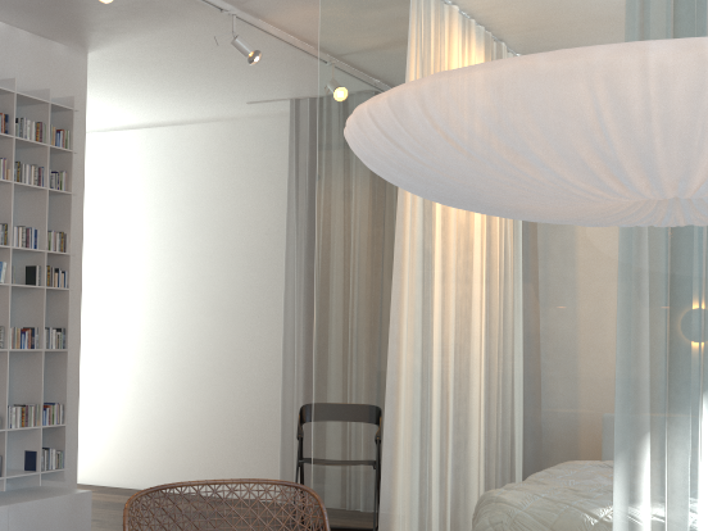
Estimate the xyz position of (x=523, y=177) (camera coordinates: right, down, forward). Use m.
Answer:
(0.33, -0.17, 2.26)

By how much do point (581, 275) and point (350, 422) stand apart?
3.25ft

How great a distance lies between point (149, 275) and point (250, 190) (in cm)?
107

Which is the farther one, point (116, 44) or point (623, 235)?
point (116, 44)

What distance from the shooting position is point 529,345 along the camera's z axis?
3.88m

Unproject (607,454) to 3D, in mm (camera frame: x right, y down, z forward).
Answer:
(825, 619, 3748)

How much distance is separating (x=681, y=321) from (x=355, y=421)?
1194mm

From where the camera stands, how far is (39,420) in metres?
5.78

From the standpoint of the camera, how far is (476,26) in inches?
159

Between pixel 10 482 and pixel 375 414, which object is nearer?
pixel 375 414

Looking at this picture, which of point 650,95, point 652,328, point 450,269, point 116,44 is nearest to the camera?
point 650,95

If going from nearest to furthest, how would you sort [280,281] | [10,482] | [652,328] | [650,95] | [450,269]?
[650,95], [652,328], [450,269], [10,482], [280,281]

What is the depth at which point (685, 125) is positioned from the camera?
77.6 inches

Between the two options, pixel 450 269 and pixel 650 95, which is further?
pixel 450 269

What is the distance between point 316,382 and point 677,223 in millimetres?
1761

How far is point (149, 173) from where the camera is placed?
860 centimetres

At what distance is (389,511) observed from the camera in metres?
4.05

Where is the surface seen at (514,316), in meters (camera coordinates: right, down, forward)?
(0.55, 0.17, 3.91)

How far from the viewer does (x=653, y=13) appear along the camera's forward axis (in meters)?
3.78

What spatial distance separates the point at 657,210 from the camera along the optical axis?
2.71 metres

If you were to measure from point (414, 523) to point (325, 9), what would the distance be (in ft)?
6.32

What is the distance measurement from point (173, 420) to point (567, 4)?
5311mm

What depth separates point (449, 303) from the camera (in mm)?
4011
